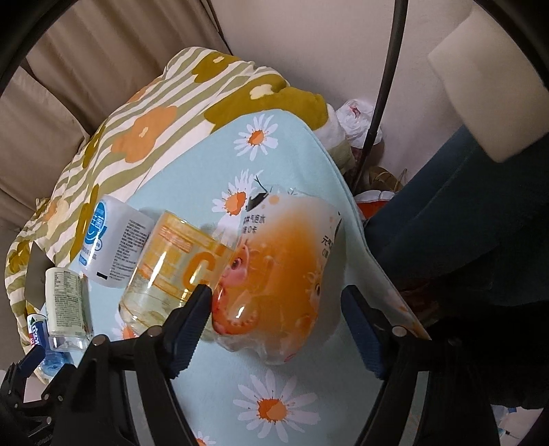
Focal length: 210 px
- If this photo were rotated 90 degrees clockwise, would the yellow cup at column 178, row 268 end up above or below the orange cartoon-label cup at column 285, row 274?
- Above
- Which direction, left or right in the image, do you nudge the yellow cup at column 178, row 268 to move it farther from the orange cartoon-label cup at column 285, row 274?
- Left
